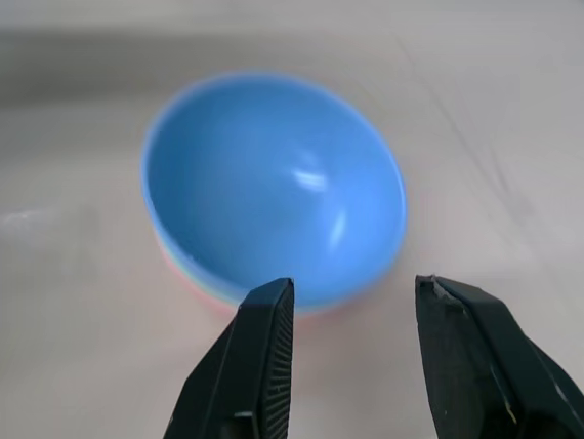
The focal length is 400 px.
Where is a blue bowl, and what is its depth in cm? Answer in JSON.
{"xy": [269, 182], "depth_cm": 26.4}
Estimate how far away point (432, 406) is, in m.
0.09
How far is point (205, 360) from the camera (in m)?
0.07
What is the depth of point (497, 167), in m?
0.39
